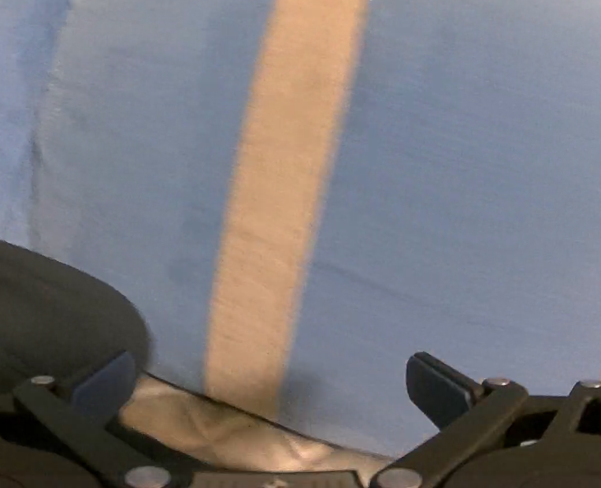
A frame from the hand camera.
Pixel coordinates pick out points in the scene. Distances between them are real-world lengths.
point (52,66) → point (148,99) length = 9.1 centimetres
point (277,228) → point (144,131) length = 9.4 centimetres
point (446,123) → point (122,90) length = 17.8 centimetres
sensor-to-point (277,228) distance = 21.7 centimetres
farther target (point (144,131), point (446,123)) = Point (144,131)
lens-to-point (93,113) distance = 23.0 centimetres
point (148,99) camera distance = 22.0 centimetres
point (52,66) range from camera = 23.6 centimetres
